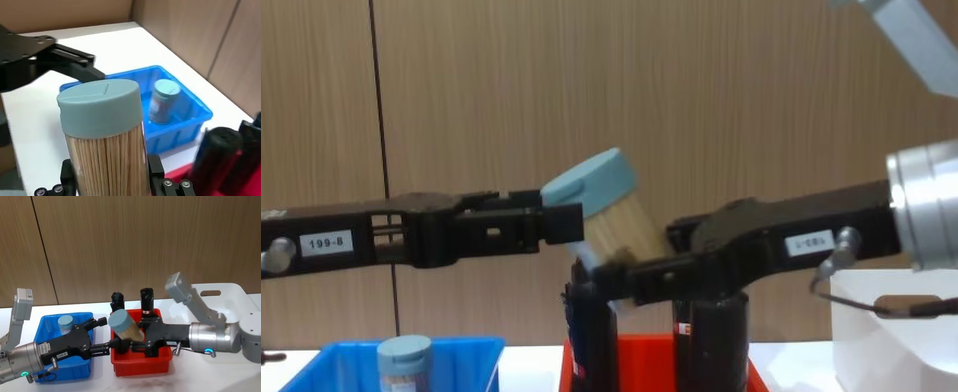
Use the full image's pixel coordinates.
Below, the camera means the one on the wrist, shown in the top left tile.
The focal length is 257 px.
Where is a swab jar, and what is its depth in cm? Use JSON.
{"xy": [106, 144], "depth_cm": 12.8}
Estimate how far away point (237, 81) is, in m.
0.59
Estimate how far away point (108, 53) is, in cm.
73.1
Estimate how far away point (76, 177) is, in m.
0.14
